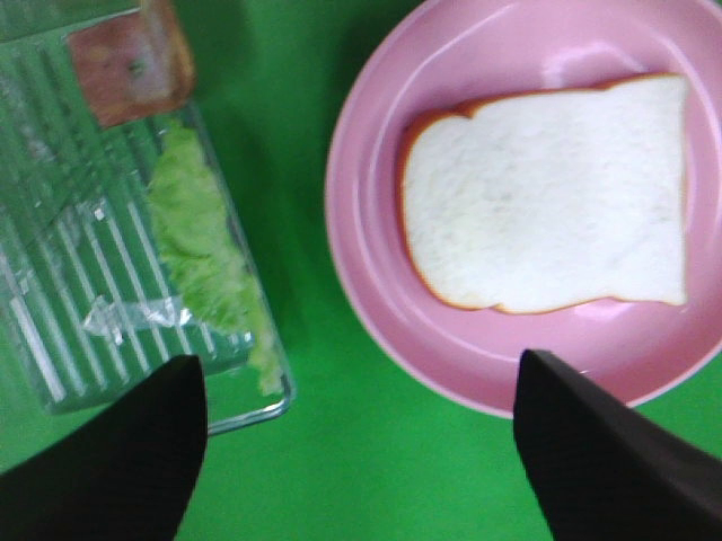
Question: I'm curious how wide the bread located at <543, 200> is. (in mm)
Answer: 127 mm.

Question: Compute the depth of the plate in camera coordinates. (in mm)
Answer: 247 mm.

